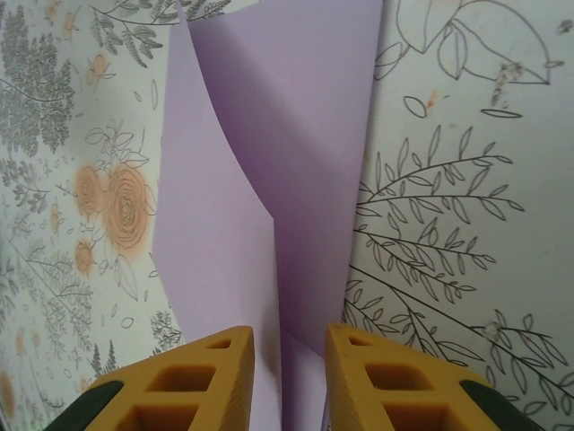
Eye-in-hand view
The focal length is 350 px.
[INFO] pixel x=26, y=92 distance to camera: 25.0 cm
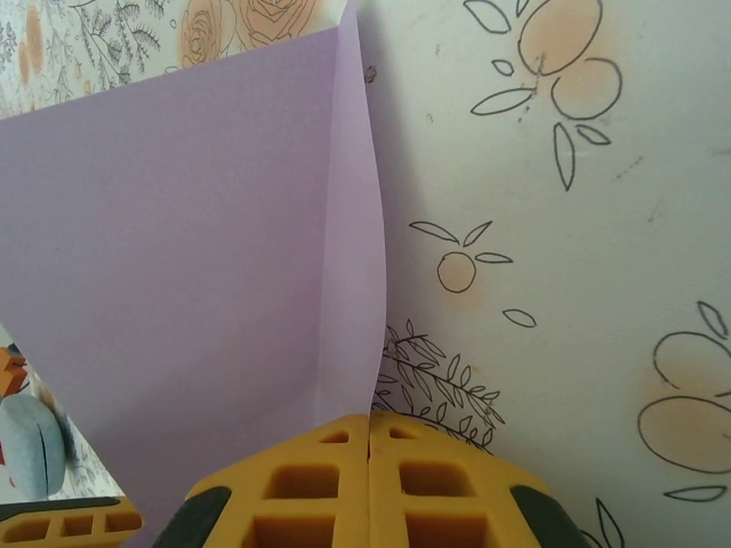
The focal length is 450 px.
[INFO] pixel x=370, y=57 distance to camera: 9.3 cm
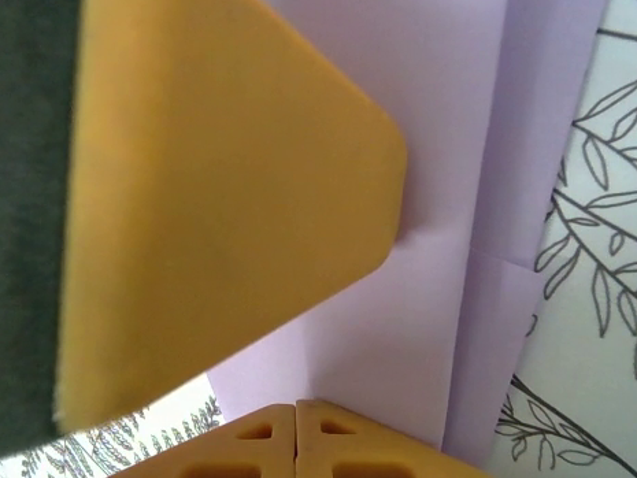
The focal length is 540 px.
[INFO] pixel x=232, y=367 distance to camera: 10.5 cm
